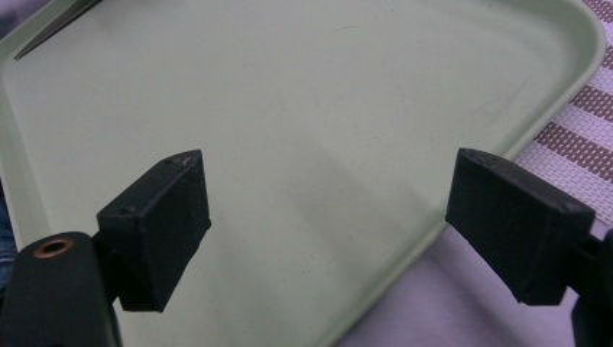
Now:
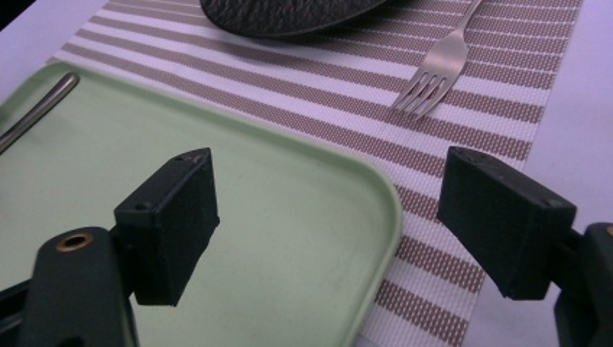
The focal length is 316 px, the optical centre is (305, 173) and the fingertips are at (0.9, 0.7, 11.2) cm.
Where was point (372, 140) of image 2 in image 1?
out of view
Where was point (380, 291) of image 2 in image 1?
[544, 131]
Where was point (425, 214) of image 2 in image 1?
out of view
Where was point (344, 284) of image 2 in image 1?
[503, 116]
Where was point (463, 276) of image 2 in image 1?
out of view
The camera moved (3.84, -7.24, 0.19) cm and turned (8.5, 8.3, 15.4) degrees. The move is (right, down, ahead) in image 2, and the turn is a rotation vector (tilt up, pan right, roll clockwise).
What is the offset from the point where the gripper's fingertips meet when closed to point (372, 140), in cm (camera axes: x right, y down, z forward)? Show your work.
In image 1: out of view, so can't triangulate
Estimated depth ≈ 17.7 cm
Right of the camera = (x − centre x) × depth ÷ focal length = (372 − 305) × 17.7 ÷ 316 = 3.8 cm
Down from the camera = (y − centre y) × depth ÷ focal length = (140 − 173) × 17.7 ÷ 316 = -1.8 cm
Offset = (right, down, depth) − fingertips = (3.8, -1.8, 17.7) − (0.9, 0.7, 11.2) = (2.9, -2.5, 6.5) cm
Would the fingertips close on that exact spot? no
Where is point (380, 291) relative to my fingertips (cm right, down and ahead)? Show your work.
In image 1: (544, 131)
Lens distortion: small
With the camera's turn undone = (544, 131) rotated by (-8.5, -8.3, -15.4) degrees = (464, 130)
Disparity in y = 130 − 291 = -161 px
Pixels from centre = 130 − 173 = -43 px
Depth = (focal length × move down − pixels from centre × move ahead) ÷ disparity = (316 × (-7.24) − (-43) × 0.19) ÷ (-161) = (-2287.84 − (-8.17)) ÷ (-161) = -2279.67 ÷ (-161) = 14.2 cm
Right of the camera = (x − centre x) × depth ÷ focal length = (380 − 305) × 14.2 ÷ 316 = 3.4 cm
Down from the camera = (y − centre y) × depth ÷ focal length = (291 − 173) × 14.2 ÷ 316 = 5.3 cm
Offset = (right, down, depth) − fingertips = (3.4, 5.3, 14.2) − (0.9, 0.7, 11.2) = (2.5, 4.6, 3.0) cm
Would the fingertips close on that exact spot? no
